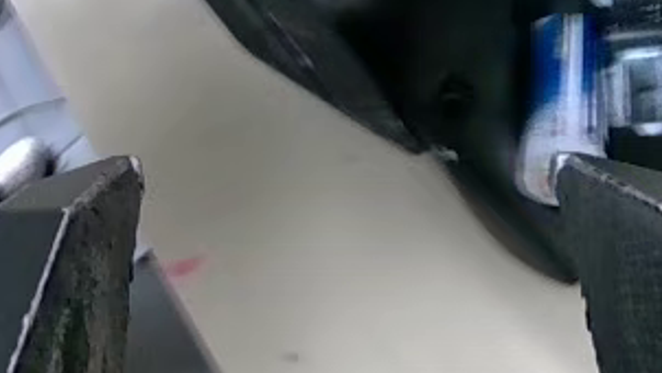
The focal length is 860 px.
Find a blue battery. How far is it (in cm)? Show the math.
Position in the image: (562, 126)
Edge pixels: (534, 105), (602, 114)
Size in pixels = sqrt((602 - 534)^2 + (114 - 105)^2) = 69 px
Actual size: about 1.2 cm
Depth = focal length * actual size / size in pixels = 860 * 1.2 / 69 = 15.0 cm
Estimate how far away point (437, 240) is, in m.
0.178
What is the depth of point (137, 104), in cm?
23.0
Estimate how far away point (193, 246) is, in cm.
20.2
